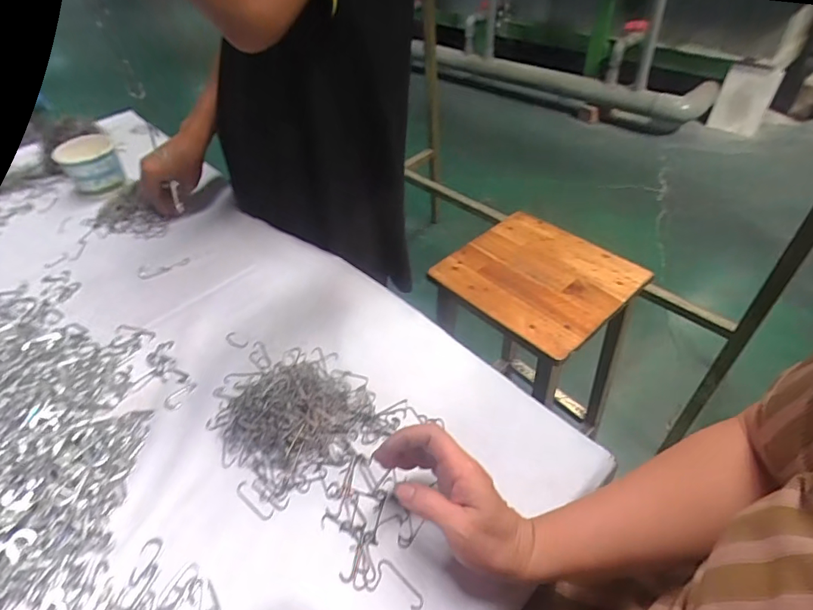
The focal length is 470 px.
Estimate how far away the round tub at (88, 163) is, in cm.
82.2
